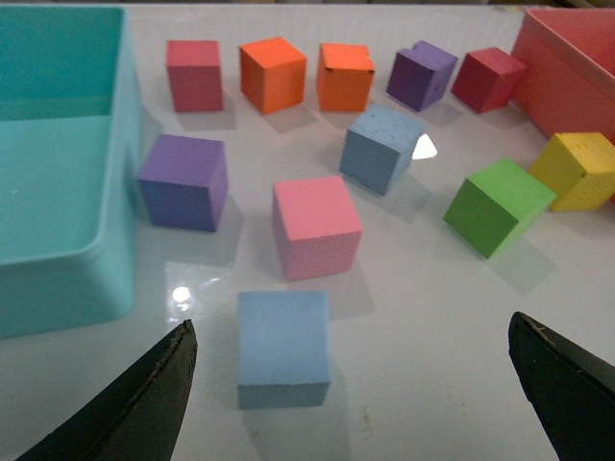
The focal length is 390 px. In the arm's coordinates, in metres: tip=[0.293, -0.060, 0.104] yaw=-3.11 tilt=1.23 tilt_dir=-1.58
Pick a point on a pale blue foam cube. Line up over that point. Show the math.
Pale blue foam cube: at (382, 136)
Where the gripper would land: (280, 459)
Error right in the picture ≈ 0.079 m
Error up in the picture ≈ 0.265 m
Picture right, in the arm's axes = (cos(yaw), sin(yaw)) = (cos(-3.11), sin(-3.11)) = (-1.000, -0.032)
Picture up, in the arm's axes = (-sin(yaw), cos(yaw)) = (0.032, -1.000)
Move = error right * picture right + error up * picture up = 0.079 * (-1.000, -0.032) + 0.265 * (0.032, -1.000) = (-0.071, -0.268) m
Goal = tip + move = (0.293, -0.060) + (-0.071, -0.268) = (0.222, -0.328) m
Length of the move = sqrt((-0.071)^2 + (-0.268)^2) = 0.277 m
Lined up to begin with (within 0.02 m)? 0.277 >= 0.02, so no
